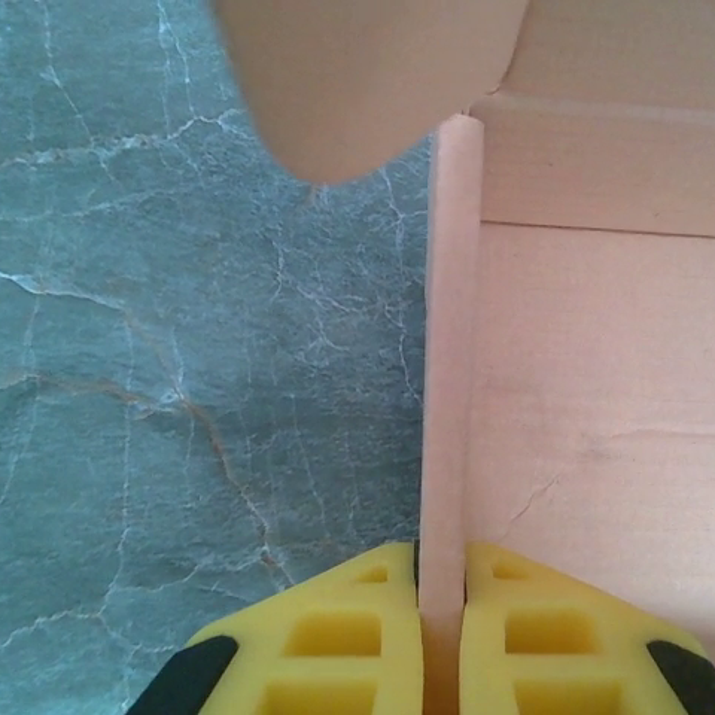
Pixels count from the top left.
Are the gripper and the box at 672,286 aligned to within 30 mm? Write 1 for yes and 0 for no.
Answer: 0
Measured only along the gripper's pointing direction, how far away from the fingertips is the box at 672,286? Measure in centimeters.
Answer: 5.2
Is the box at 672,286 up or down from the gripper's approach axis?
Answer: up
